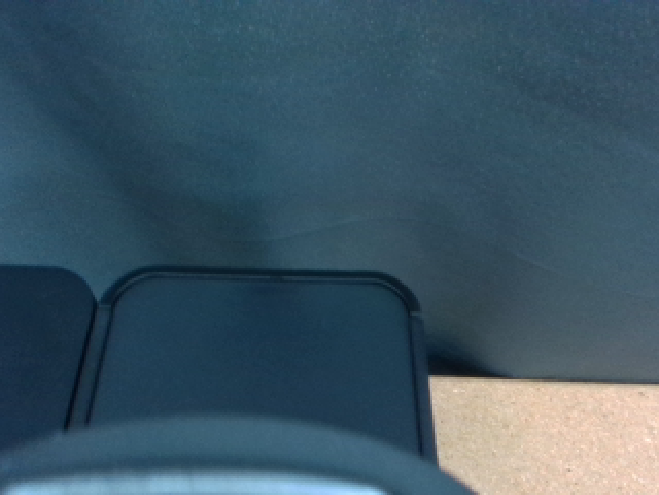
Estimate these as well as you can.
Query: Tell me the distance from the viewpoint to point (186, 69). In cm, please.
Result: 28.9 cm
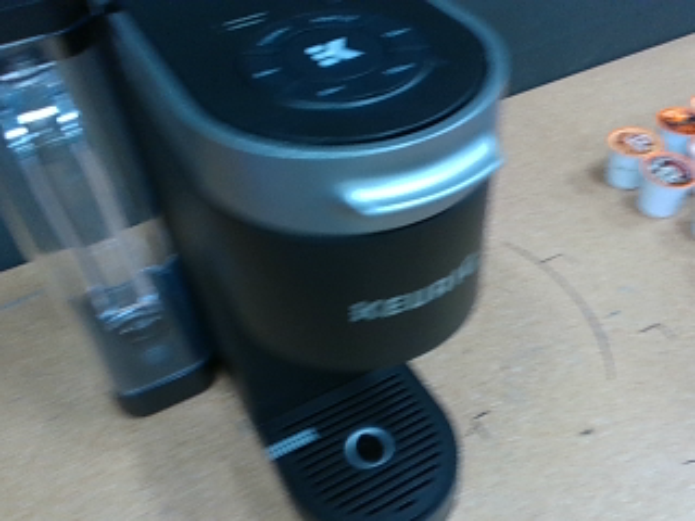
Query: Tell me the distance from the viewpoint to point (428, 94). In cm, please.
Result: 21.7 cm
